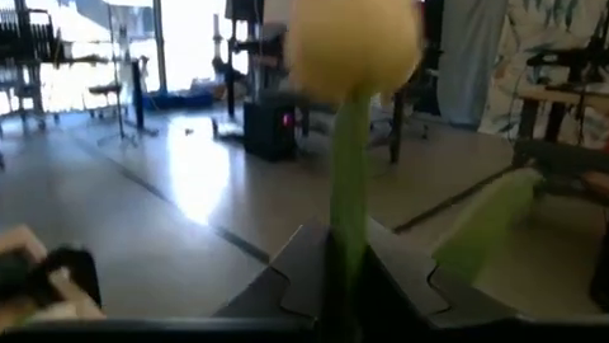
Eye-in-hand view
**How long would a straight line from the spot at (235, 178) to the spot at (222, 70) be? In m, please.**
The vector from the spot at (235, 178) to the spot at (222, 70) has a length of 2.571m.

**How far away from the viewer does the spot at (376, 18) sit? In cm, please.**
The depth of the spot at (376, 18) is 8.3cm.

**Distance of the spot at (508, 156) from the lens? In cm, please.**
Seen from the camera, the spot at (508, 156) lies at a depth of 388.0cm.

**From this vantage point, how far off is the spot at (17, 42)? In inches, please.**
The distance between the lens and the spot at (17, 42) is 128.2in.

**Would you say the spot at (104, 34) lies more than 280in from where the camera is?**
no

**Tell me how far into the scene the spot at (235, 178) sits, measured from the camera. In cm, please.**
From the viewpoint of this photo, the spot at (235, 178) is 315.2cm away.

